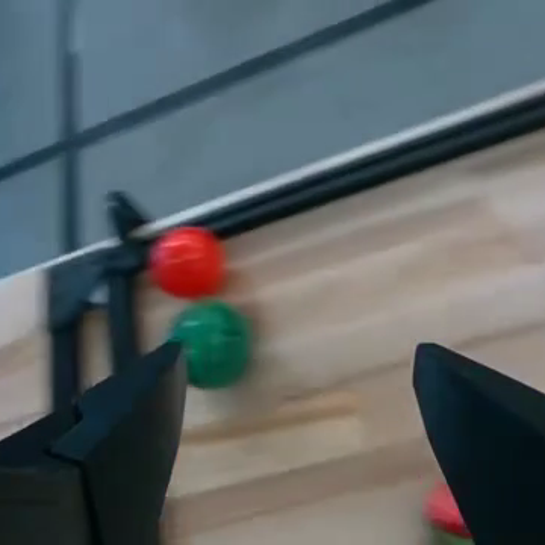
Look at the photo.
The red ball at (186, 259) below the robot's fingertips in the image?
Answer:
no
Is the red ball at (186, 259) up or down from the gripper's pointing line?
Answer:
down
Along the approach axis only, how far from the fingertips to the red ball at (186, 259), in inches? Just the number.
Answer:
9.9
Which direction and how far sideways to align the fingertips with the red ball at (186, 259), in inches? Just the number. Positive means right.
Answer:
-2.5
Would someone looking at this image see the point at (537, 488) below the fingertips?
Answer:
yes
